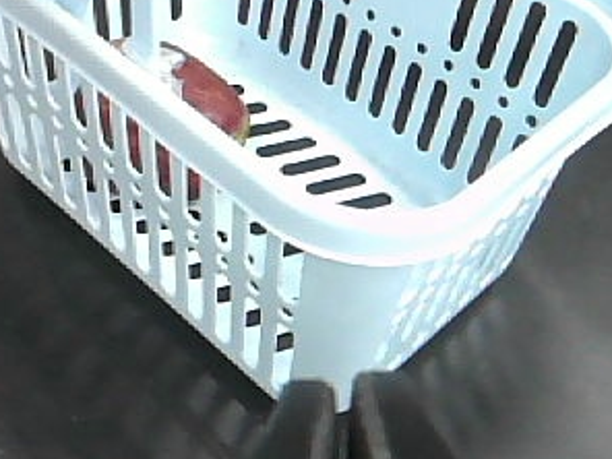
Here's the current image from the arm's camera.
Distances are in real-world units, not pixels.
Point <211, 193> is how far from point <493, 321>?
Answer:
175 mm
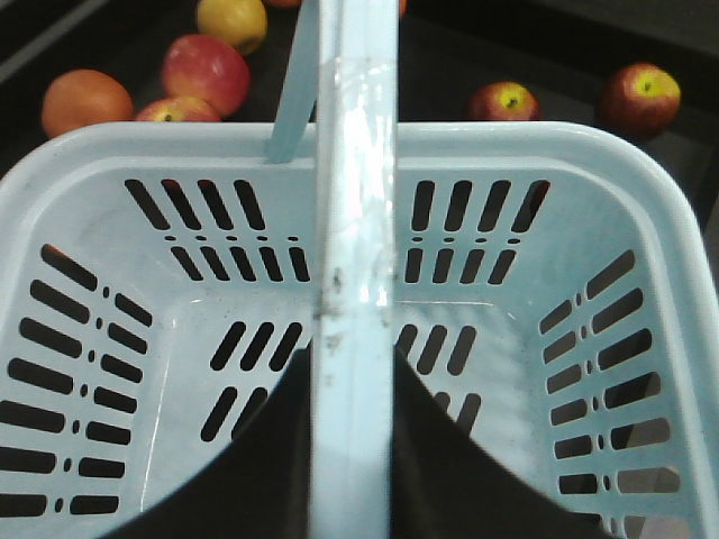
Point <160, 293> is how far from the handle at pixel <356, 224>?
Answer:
268 mm
